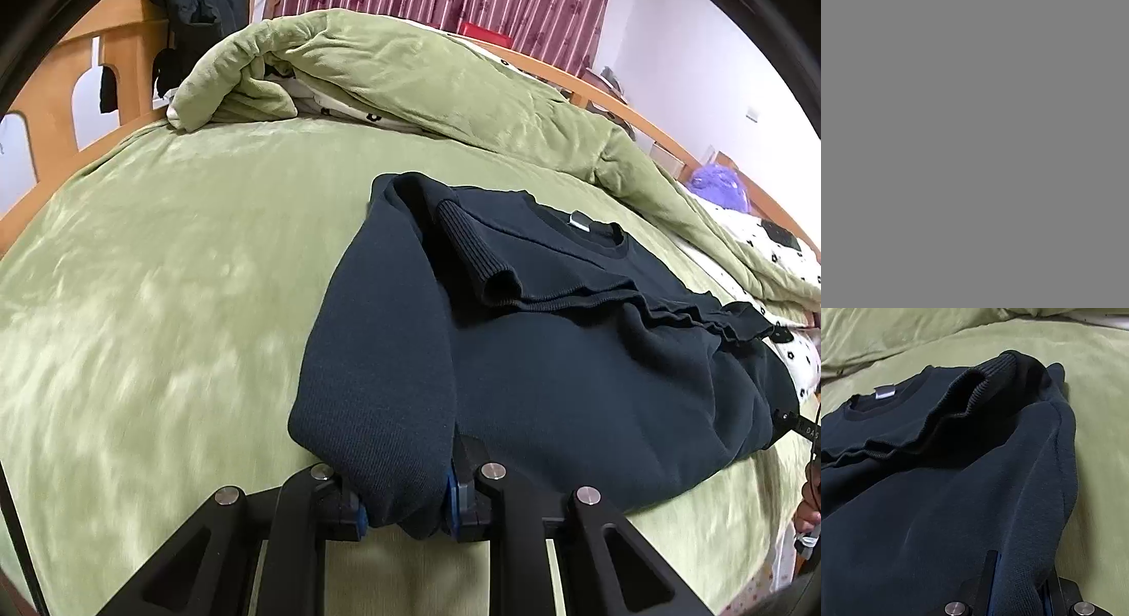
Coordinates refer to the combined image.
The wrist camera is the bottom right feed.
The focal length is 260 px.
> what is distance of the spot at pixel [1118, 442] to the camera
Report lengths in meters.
0.190
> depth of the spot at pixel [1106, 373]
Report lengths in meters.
0.268
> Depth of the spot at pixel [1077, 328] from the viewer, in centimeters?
38.7
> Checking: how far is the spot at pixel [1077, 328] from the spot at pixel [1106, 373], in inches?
7.0
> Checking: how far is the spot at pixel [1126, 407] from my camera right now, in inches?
8.5
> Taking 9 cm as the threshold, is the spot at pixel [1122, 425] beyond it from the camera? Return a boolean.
true
